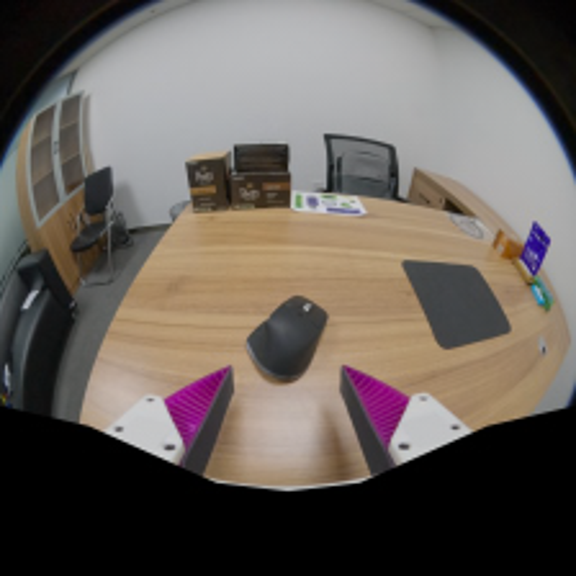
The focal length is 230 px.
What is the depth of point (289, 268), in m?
0.385
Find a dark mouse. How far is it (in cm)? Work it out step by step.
Pixel: (284, 345)
Edge pixels: (271, 318), (309, 356)
Span in the image = sqrt((309 - 271)**2 + (356 - 318)**2) = 54 px
Physical span ~ 6.1 cm
Distance = focal length * physical span / span in the image = 230 * 6.1 / 54 = 26.0 cm
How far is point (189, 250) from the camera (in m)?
0.419
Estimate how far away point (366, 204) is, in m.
0.606
